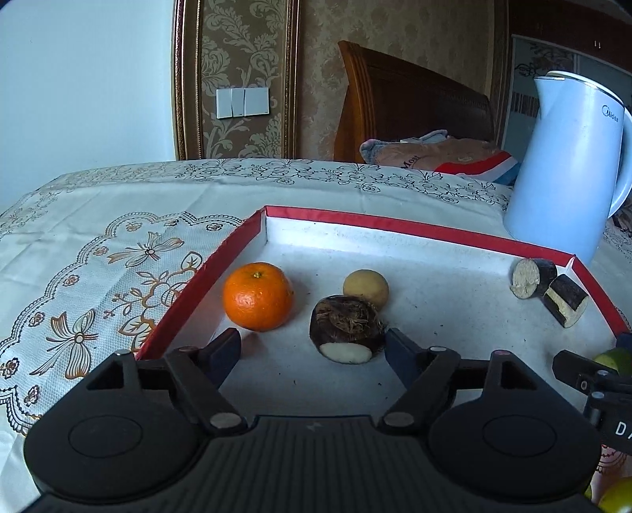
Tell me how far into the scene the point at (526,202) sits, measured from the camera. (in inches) 11.4 inches
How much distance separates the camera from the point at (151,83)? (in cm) 60.1 centimeters
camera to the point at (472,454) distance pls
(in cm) 4.4 centimeters
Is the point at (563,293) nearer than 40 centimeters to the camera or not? yes
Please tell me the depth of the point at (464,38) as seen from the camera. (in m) 1.435 meters
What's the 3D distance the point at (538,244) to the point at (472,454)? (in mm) 345 millimeters
